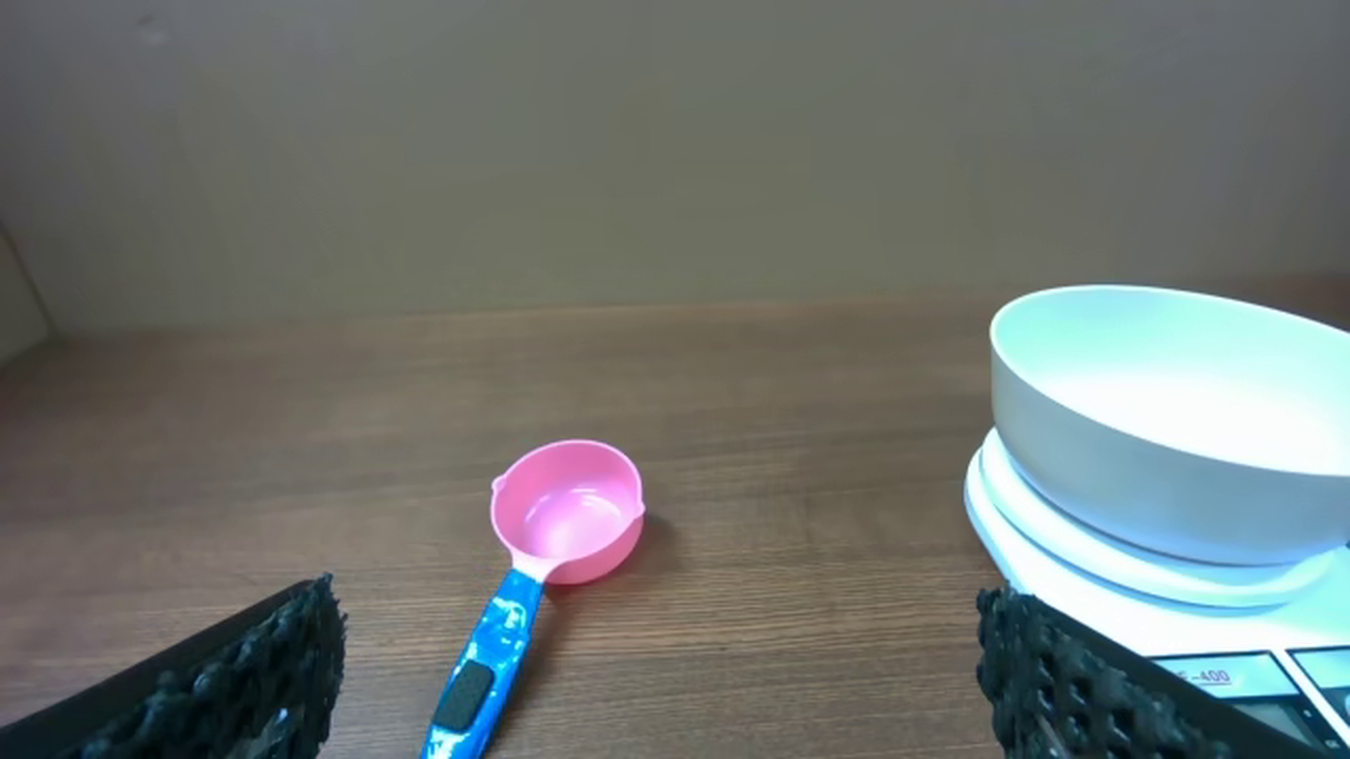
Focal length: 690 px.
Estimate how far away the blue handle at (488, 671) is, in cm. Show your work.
Physical size: about 2.2 cm
Edge pixels: (461, 660), (511, 682)
Size in pixels = sqrt((511 - 461)^2 + (682 - 660)^2) = 55 px
Depth = focal length * physical size / size in pixels = 690 * 2.2 / 55 = 27.6 cm
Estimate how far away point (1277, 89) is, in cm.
55.4
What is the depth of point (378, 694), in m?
0.28
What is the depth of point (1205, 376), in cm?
35.3
